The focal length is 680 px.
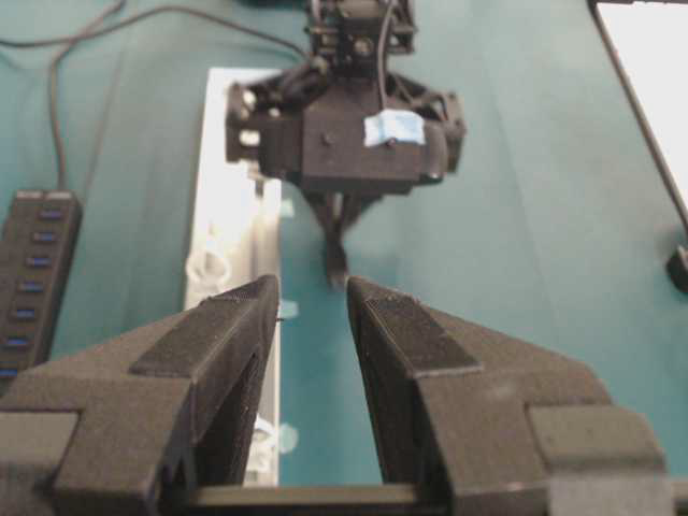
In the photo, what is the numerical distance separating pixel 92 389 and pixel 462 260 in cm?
44.1

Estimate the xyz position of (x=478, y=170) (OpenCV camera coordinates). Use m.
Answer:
(0.122, -0.068, 0.562)

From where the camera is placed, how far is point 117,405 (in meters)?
0.077

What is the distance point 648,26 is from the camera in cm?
71.5

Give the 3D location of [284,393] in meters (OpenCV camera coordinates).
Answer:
(-0.029, 0.088, 0.427)

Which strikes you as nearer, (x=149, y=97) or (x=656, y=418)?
(x=656, y=418)

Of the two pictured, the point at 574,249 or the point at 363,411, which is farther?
the point at 574,249

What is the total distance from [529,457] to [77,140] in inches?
21.42

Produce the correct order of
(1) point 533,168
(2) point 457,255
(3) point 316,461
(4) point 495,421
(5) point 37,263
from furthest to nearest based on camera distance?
(1) point 533,168 > (2) point 457,255 > (5) point 37,263 > (3) point 316,461 > (4) point 495,421

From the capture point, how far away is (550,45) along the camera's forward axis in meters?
0.677

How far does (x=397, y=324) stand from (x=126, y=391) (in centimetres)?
4.6

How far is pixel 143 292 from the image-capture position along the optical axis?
1.530 feet

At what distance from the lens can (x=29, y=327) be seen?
427mm

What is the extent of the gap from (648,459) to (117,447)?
53mm

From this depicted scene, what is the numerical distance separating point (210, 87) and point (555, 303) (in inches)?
12.95

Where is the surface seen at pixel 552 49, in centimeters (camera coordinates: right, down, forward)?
(21.9, -20.1, 67.3)

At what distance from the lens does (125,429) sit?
73 mm

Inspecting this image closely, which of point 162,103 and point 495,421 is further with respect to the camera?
point 162,103

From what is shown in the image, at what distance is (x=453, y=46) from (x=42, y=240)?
418mm

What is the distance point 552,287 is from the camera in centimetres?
49.3

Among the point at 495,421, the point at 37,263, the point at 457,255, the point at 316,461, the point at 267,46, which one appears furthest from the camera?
the point at 267,46

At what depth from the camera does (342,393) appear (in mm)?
430

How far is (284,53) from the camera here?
2.086ft
